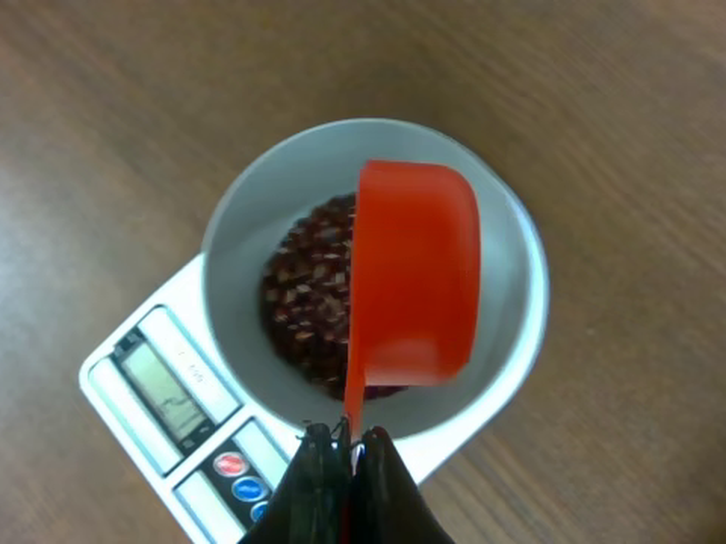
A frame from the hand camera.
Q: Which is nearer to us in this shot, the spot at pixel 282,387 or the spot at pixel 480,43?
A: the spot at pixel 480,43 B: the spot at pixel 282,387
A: B
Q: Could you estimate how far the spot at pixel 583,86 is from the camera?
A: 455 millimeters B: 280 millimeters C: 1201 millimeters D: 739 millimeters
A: B
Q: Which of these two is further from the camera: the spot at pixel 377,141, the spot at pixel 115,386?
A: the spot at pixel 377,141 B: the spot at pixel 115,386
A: B
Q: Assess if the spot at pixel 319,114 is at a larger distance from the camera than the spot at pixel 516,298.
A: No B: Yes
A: B
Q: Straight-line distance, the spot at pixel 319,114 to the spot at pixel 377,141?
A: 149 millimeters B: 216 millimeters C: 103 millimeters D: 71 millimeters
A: C
